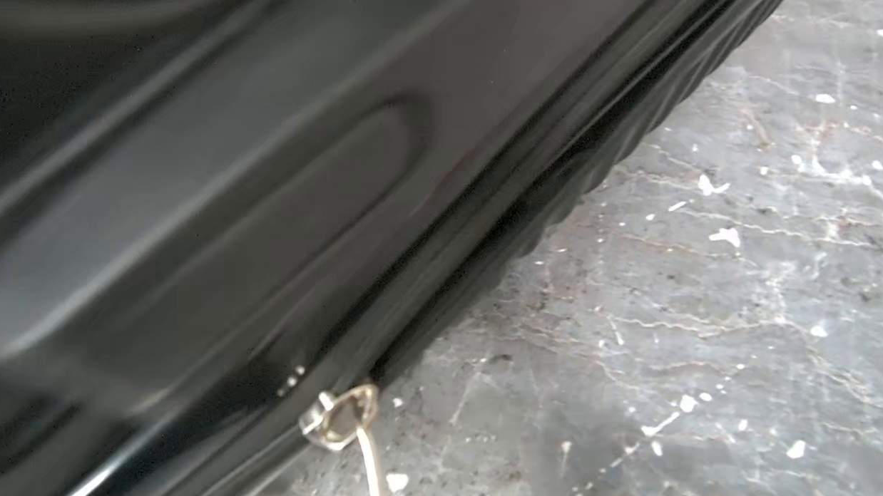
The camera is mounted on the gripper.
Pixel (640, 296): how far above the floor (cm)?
0.0
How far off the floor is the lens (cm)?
19.6
